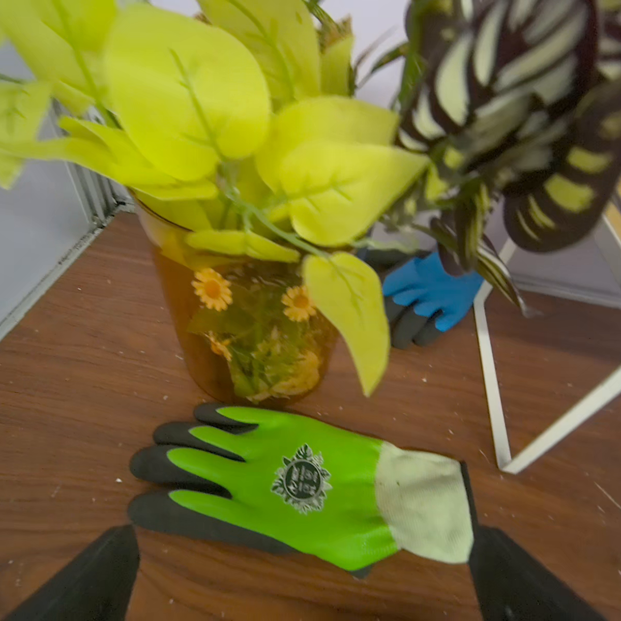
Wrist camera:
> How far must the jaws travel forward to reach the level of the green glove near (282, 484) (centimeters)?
Looks like 11.1 centimeters.
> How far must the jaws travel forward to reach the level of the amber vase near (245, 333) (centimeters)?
Looks like 14.4 centimeters.
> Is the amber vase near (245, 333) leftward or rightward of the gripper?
Hmm, left.
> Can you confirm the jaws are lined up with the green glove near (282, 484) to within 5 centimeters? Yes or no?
no
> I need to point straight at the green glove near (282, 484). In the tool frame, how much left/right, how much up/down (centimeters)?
Go 0.9 centimeters to the left and 11.2 centimeters down.
